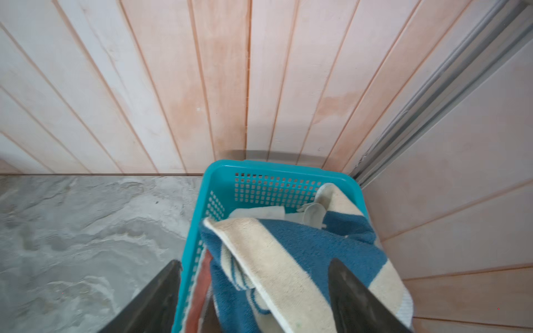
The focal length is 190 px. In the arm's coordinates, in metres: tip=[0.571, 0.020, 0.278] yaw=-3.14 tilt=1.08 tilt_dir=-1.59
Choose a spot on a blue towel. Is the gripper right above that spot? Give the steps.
Blue towel: pixel (303, 245)
Where the gripper would land: (246, 289)
Gap right in the image ≈ 0.065 m
Gap up in the image ≈ 0.039 m
Image right, in the arm's axes = (cos(yaw), sin(yaw)) = (cos(-3.14), sin(-3.14)) = (-1.000, -0.002)
Image up, in the arm's axes = (-sin(yaw), cos(yaw)) = (0.002, -1.000)
Move = gap right · image right + gap up · image up = 0.065 · (-1.000, -0.002) + 0.039 · (0.002, -1.000) = (-0.065, -0.039) m
New position = tip + move = (0.571, 0.020) + (-0.065, -0.039) = (0.506, -0.019) m
Distance to move = √((-0.065)² + (-0.039)²) = 0.076 m
Lined up (within 0.02 m)? 0.076 ≥ 0.02, so no
